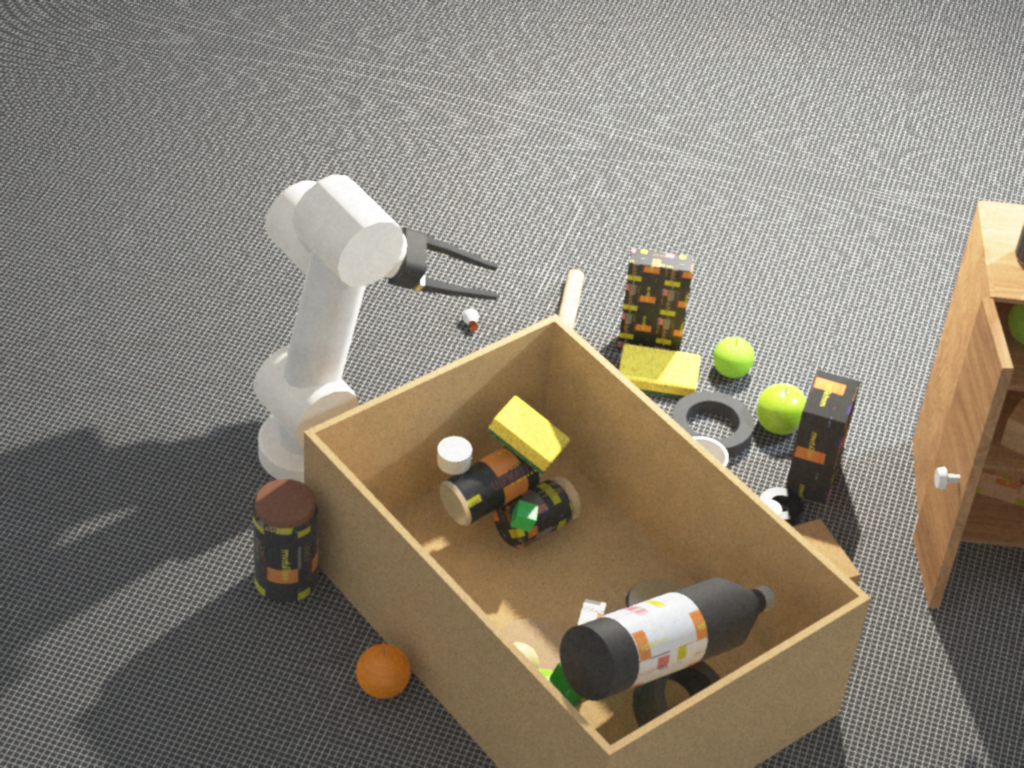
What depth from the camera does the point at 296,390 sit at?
2.797 meters

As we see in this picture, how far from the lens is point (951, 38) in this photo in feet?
12.390

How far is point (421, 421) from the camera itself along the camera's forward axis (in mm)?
2771

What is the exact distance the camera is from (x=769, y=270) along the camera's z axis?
10.745ft

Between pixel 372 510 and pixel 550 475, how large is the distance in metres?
0.416

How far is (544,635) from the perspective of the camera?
8.881 feet

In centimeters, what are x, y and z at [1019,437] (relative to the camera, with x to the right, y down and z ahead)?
(66.5, 7.0, 278.9)

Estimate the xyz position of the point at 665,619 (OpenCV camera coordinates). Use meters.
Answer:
(0.176, 0.270, 2.443)

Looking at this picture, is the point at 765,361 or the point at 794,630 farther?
the point at 765,361

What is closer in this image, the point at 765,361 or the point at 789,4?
the point at 765,361

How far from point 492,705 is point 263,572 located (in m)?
0.374

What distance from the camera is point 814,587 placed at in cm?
257.5

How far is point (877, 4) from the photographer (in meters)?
3.841

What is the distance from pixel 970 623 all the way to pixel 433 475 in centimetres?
73.4

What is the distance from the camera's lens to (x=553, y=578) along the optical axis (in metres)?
2.783

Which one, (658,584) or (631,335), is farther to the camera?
(631,335)

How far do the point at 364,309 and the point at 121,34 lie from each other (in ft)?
2.651

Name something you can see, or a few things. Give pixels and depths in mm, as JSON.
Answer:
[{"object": "box", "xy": [822, 436], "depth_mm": 2838}, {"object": "cap", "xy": [454, 455], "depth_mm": 2742}]
